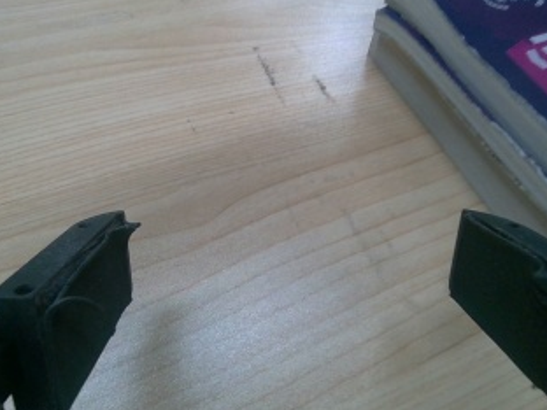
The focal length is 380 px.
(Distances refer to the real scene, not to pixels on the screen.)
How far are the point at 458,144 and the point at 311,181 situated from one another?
0.199 ft

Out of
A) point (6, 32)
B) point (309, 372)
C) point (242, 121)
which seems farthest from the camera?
point (6, 32)

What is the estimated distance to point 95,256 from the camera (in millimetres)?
75

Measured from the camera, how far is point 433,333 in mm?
125

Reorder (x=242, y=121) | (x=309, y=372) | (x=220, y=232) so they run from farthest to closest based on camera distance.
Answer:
(x=242, y=121) > (x=220, y=232) > (x=309, y=372)

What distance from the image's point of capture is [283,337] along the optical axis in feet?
0.395

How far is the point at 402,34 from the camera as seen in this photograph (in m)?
0.162

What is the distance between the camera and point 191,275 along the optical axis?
0.421ft

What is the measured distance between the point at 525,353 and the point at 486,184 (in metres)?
0.087

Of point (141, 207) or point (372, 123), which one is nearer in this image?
point (141, 207)

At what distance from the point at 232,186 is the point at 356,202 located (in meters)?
0.048

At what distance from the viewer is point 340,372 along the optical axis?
11.6cm

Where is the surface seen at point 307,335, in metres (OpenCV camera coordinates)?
(0.011, 0.041, 0.121)

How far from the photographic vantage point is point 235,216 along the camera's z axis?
141 millimetres

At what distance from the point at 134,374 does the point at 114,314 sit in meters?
0.037

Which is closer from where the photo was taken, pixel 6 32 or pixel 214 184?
pixel 214 184

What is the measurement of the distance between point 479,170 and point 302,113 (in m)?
0.075

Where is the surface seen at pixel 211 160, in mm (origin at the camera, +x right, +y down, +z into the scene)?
(-26, -18, 154)

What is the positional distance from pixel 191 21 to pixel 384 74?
105 millimetres

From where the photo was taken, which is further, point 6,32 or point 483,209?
point 6,32

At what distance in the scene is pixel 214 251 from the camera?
5.25 inches

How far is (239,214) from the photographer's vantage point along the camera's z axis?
0.466 feet

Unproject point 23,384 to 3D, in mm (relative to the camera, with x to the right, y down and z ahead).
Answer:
(-42, 30, 60)
